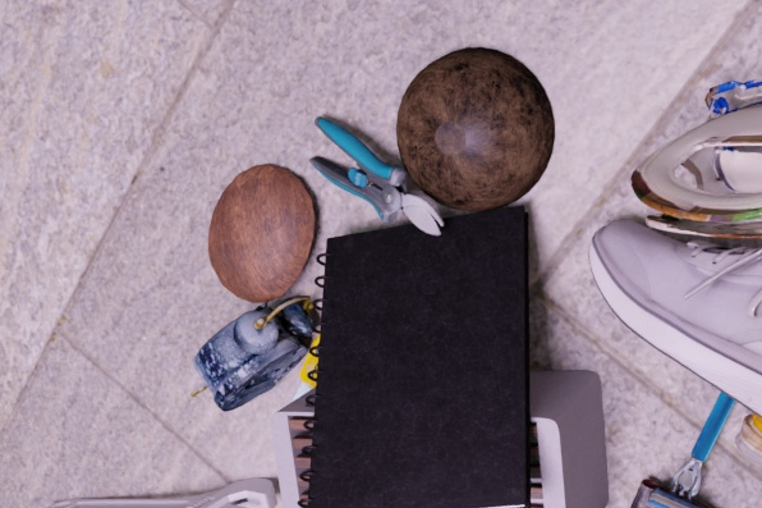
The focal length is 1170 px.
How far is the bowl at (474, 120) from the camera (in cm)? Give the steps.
Endpoints: (472, 47), (472, 213)
True span ≈ 12.1 cm
Apparent span = 213 − 47 = 166 px
Depth = focal length × true span ÷ apparent span = 1170 × 12.1 ÷ 166 = 85.3 cm
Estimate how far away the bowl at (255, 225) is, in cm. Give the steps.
Endpoints: (260, 164), (260, 303)
True span ≈ 11.3 cm
Apparent span = 303 − 164 = 139 px
Depth = focal length × true span ÷ apparent span = 1170 × 11.3 ÷ 139 = 95.1 cm
